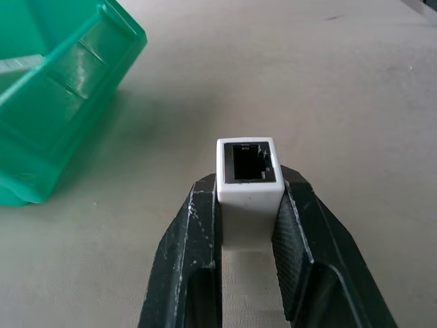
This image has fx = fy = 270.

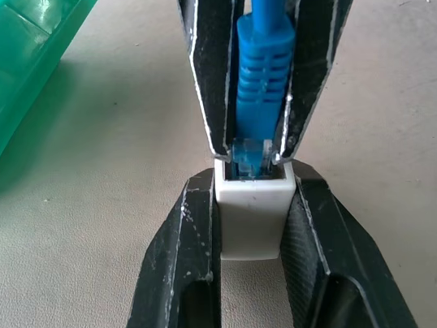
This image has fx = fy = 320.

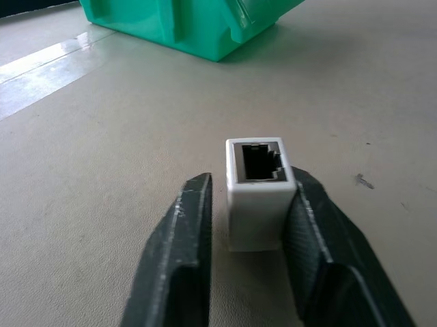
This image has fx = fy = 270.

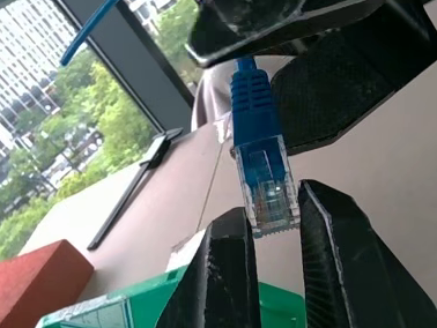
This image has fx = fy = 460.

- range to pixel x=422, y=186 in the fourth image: 29.8 cm
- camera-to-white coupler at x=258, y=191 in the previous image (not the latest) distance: 7.7 cm
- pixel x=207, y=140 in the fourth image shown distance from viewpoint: 65.2 cm
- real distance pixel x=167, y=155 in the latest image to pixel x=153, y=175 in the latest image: 4.7 cm
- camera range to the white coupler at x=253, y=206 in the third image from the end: 7.4 cm
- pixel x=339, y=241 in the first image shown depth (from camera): 6.1 cm
